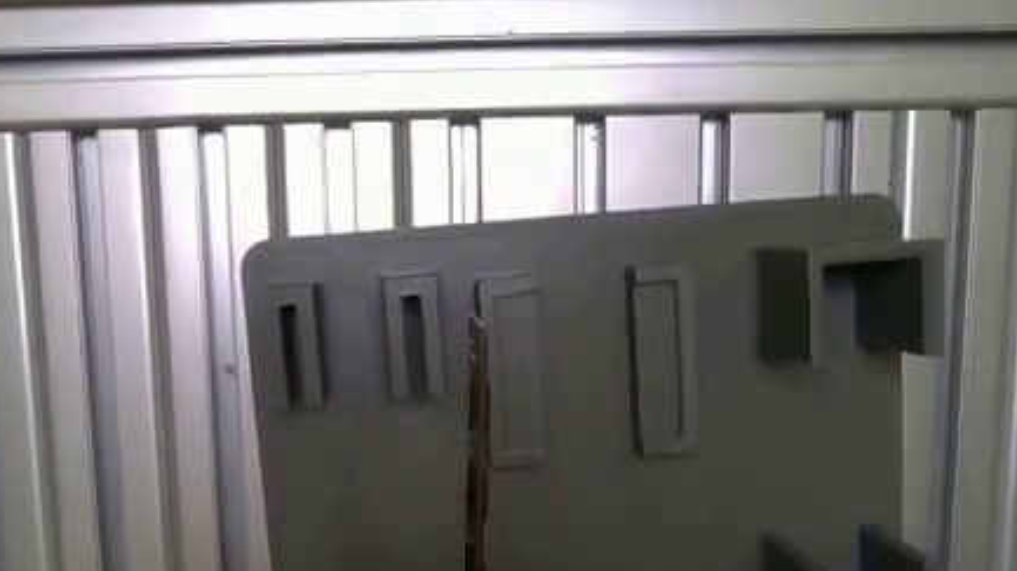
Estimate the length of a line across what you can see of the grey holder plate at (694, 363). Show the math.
Actual size ~ 20.6 cm
Edge pixels: (264, 472), (898, 472)
Size in pixels = 898 - 264 = 634 px
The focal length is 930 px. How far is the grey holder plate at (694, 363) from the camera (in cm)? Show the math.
Distance from the camera = focal length * actual size / size in pixels = 930 * 20.6 / 634 = 30.2 cm
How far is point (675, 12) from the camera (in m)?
0.28
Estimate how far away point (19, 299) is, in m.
0.30
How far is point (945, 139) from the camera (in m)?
0.29
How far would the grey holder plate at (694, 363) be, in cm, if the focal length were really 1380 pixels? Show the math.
Distance from the camera = focal length * actual size / size in pixels = 1380 * 20.6 / 634 = 44.8 cm
